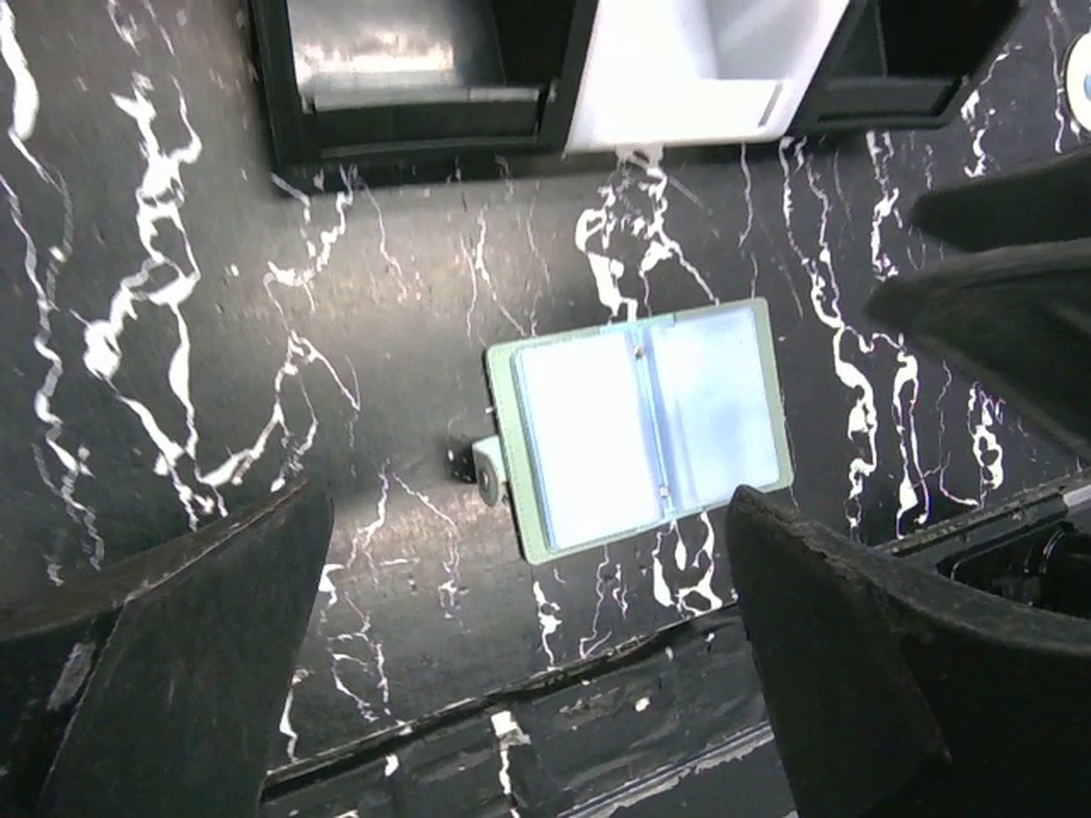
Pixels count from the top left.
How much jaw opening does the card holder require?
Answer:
around 104 millimeters
